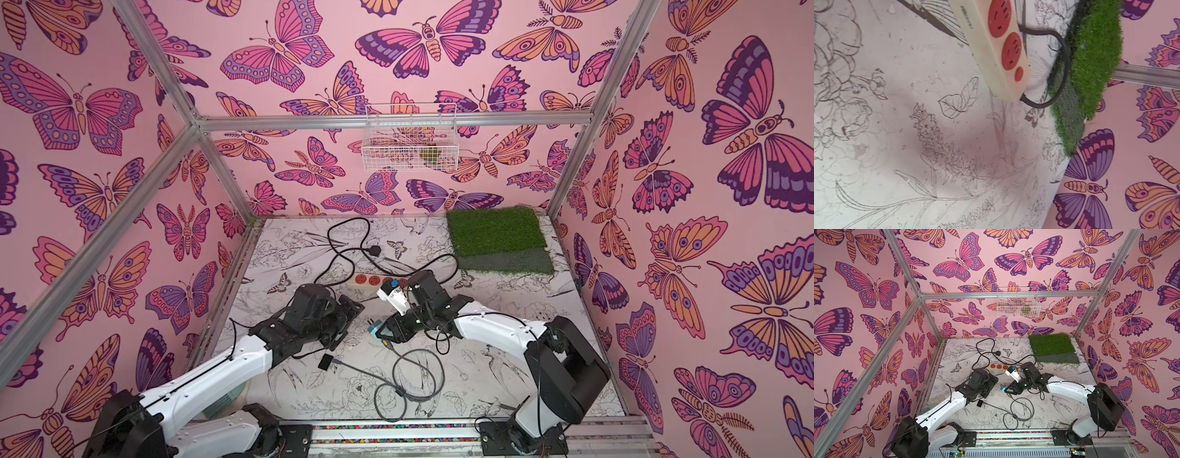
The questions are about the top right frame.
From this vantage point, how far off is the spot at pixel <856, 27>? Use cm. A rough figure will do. 14 cm
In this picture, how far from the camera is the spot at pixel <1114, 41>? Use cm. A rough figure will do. 68 cm
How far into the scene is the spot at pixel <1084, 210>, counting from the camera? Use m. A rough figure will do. 0.76 m
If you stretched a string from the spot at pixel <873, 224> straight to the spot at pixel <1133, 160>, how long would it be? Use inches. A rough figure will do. 29 in
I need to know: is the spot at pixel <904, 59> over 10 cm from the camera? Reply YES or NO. YES
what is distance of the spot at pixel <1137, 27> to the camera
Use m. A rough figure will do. 0.70 m
